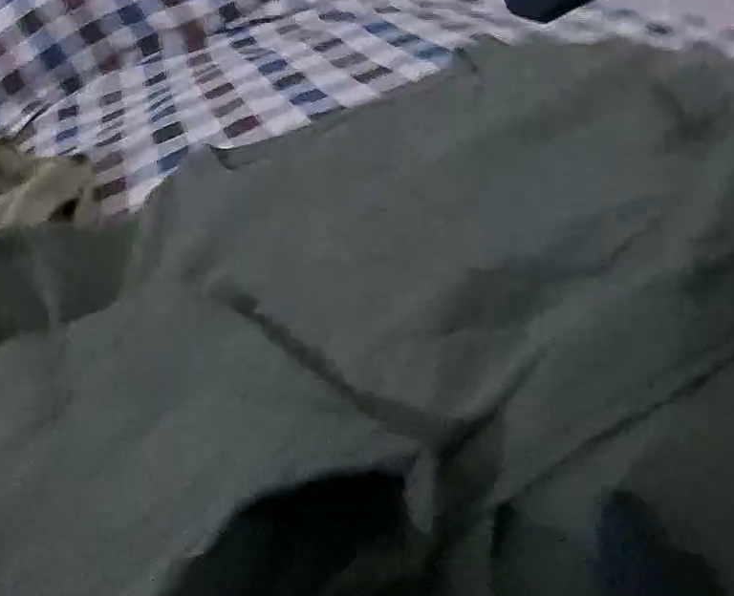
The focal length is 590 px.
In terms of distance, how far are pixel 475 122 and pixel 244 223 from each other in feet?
0.389

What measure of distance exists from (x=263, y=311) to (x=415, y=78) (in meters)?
0.216

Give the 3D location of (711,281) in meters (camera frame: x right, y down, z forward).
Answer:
(0.108, -0.007, 0.163)

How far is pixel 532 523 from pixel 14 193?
301mm

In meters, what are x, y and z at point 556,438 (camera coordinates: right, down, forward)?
(0.047, 0.035, 0.139)

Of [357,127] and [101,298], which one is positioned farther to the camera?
[357,127]

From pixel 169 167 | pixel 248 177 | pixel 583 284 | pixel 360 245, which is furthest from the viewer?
pixel 169 167

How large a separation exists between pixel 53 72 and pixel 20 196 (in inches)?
13.09

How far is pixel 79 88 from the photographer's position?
542 millimetres

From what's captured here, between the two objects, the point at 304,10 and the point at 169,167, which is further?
the point at 304,10

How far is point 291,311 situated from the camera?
0.664 feet

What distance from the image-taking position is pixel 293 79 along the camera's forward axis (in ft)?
1.340

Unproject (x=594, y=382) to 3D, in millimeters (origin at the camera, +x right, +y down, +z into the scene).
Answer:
(60, 22, 146)

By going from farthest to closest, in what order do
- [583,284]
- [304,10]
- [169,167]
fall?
[304,10]
[169,167]
[583,284]

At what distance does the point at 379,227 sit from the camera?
9.10 inches

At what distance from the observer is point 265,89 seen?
0.407m

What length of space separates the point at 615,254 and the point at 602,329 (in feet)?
0.144

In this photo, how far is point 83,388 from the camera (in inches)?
6.33

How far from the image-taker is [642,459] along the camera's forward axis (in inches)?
5.01

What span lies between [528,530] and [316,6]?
1.951 ft

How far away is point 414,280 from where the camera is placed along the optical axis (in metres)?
0.200

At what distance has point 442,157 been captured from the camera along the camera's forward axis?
260 mm
